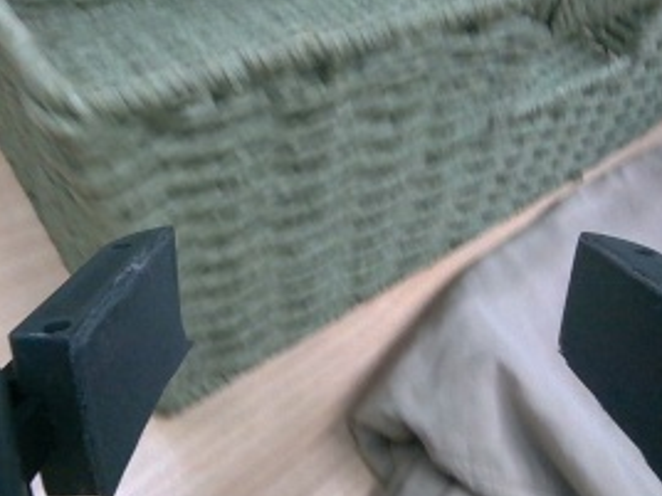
The garment at [507, 339] — depth (inches)? Number only. (Use not visible if it's out of view.)
Answer: 7.1
Which is at a greater distance from the camera, the surface at [109, 267] or the basket wall at [344, 161]? (Use not visible if it's out of view.)
Answer: basket wall at [344, 161]
Is the surface at [238, 455] located more distant from the camera compared to the surface at [633, 354]?
Answer: Yes.
how far between the surface at [322, 114] and the surface at [623, 304]
[inches] Number only.
Answer: 3.2
